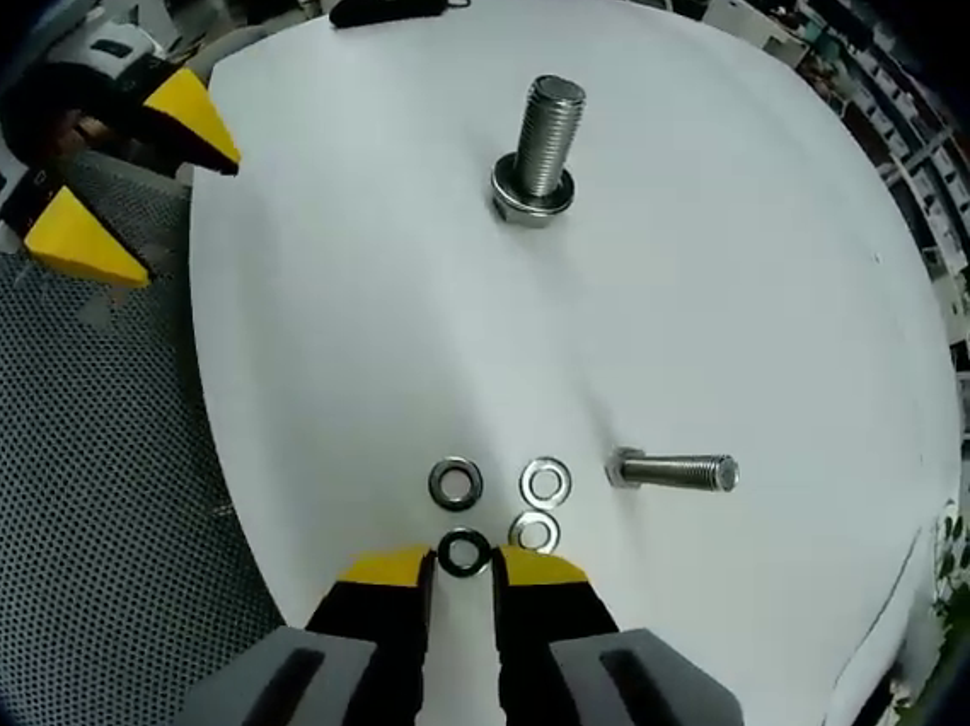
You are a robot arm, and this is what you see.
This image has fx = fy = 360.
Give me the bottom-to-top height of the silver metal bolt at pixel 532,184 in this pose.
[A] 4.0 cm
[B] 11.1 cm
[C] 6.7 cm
[C]

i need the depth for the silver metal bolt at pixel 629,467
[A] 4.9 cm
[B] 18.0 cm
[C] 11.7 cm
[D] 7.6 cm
[C]

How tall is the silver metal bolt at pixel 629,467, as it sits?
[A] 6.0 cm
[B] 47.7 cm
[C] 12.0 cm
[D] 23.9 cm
[A]

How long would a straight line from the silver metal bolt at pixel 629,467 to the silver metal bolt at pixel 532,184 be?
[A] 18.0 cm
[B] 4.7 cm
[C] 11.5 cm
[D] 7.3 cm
[C]

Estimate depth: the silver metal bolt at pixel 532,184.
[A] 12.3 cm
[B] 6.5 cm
[A]

